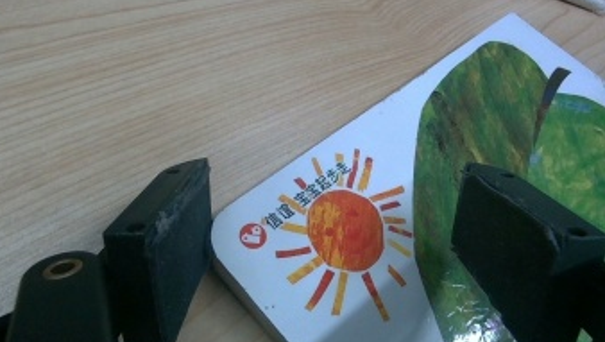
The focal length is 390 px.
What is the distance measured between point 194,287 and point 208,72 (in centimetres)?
7.7

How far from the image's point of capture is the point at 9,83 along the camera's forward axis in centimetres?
11.5

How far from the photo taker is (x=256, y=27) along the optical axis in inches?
6.15

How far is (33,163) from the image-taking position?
103mm

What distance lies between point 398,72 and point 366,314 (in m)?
0.106

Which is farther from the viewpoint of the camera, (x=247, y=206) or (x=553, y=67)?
(x=553, y=67)

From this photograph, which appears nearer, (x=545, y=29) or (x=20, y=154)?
(x=20, y=154)

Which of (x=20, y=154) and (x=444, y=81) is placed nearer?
(x=20, y=154)

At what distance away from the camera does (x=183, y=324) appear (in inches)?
3.61

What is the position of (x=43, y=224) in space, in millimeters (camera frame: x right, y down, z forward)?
(-65, 13, 96)

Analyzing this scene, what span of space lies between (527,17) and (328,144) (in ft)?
0.571

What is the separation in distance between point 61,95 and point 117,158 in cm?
2.9

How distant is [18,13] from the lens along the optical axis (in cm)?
13.0

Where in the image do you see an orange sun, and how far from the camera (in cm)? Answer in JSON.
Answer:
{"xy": [340, 233], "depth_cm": 10.4}

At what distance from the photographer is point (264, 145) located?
0.126m

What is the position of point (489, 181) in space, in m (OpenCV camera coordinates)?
(0.040, 0.002, 0.084)

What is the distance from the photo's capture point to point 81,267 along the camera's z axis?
62 millimetres

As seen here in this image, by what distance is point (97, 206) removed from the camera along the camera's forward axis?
0.101 metres
